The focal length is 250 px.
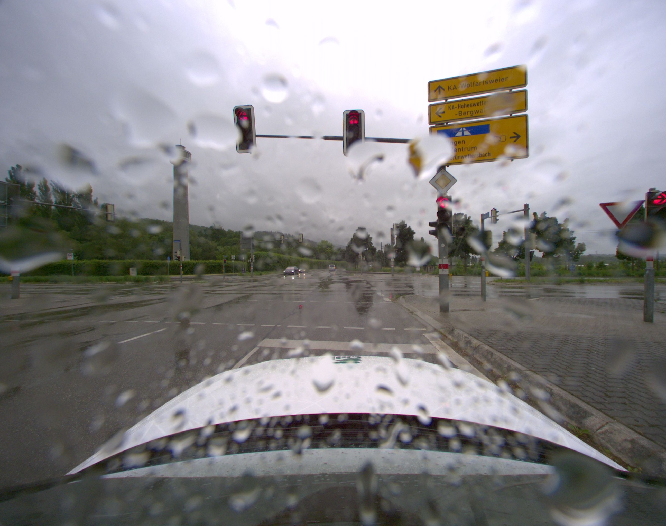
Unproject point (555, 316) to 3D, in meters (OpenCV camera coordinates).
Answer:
(5.90, 1.47, 6.74)

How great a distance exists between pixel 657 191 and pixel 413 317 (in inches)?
264

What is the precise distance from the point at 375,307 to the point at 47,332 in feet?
28.6

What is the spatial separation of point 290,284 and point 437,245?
44.3 feet

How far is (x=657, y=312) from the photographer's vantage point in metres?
7.46

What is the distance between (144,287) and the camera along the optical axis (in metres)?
25.4

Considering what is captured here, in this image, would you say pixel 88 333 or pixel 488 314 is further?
pixel 488 314

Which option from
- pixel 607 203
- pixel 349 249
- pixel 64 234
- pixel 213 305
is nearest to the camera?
pixel 607 203

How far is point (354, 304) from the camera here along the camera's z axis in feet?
29.9

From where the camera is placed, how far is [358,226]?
54531mm

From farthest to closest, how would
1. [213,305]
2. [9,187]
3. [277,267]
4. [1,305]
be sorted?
[277,267] > [9,187] > [1,305] > [213,305]

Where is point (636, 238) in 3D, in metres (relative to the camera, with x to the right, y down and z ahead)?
(39.16, -2.98, 32.63)

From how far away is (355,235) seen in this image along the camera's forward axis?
55.5 m

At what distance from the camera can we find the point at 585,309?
790cm

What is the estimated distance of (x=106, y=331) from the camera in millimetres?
5886

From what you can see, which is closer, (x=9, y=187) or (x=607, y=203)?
(x=607, y=203)

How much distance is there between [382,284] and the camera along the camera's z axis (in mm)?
17746

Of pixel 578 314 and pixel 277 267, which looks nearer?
pixel 578 314

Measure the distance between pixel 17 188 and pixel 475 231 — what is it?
4535cm

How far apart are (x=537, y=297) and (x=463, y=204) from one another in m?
5.99

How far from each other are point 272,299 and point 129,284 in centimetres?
2329

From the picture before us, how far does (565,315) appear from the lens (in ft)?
22.7

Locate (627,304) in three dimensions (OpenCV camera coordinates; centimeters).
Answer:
(969, 141, 832)
